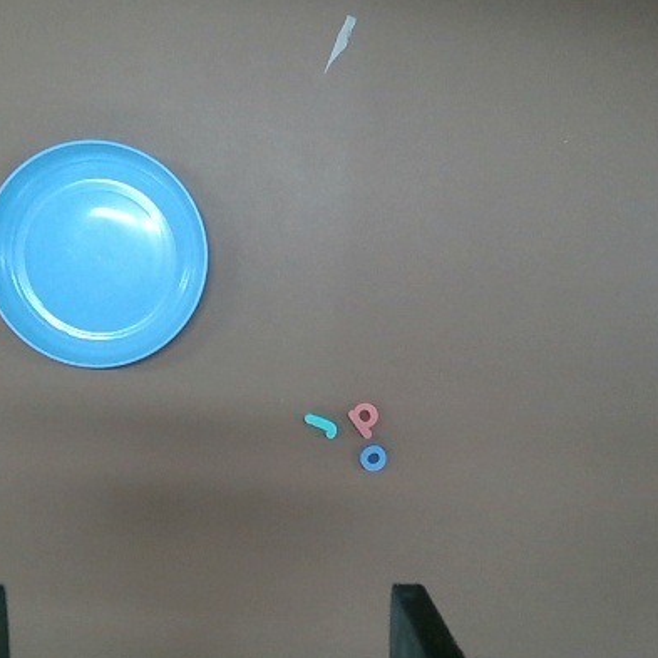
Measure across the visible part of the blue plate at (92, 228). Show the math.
Physical span: about 19.9 cm
Opposite edges: (94, 141), (94, 367)
Span in pixels = 367 - 141 = 226 px
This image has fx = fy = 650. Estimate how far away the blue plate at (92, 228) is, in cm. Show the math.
Depth = focal length * physical span / span in pixels = 650 * 19.9 / 226 = 57.2 cm
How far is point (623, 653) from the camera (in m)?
0.654
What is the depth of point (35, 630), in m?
0.639
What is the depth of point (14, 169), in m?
0.588
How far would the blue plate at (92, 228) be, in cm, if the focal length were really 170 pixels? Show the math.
Depth = focal length * physical span / span in pixels = 170 * 19.9 / 226 = 15.0 cm
